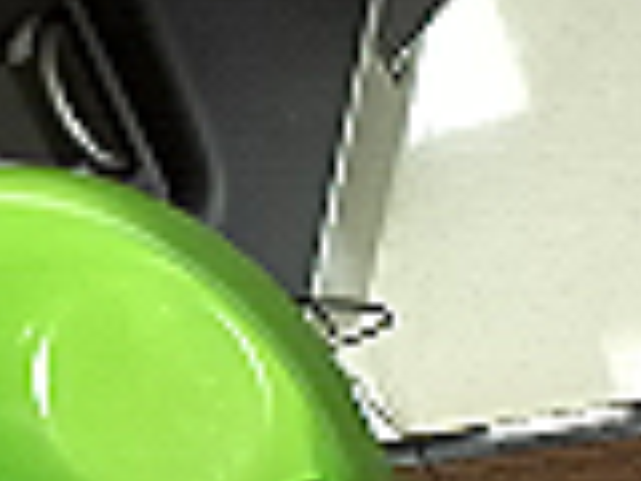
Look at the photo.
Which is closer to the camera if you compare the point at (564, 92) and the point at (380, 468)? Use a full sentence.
Depth-wise, of the point at (564, 92) and the point at (380, 468), the nearer is the point at (380, 468).
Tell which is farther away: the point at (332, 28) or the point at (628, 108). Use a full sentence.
Of the point at (332, 28) and the point at (628, 108), the one farther from the camera is the point at (628, 108).
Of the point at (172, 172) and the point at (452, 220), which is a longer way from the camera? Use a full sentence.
Of the point at (172, 172) and the point at (452, 220), the camera is farther from the point at (452, 220).
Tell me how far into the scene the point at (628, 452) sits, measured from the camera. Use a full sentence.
From the viewpoint of this photo, the point at (628, 452) is 874 millimeters away.
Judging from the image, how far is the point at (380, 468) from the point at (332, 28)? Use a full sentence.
The Euclidean distance from the point at (380, 468) to the point at (332, 28) measures 340 millimeters.
